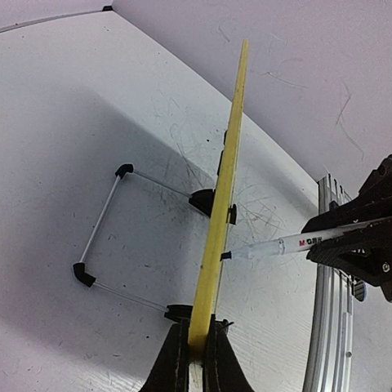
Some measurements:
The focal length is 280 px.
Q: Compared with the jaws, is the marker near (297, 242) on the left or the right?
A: right
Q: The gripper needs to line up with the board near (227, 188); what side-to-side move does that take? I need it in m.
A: right 0.011
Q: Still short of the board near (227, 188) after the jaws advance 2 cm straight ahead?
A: yes
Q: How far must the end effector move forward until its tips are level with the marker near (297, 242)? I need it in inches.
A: 2.3
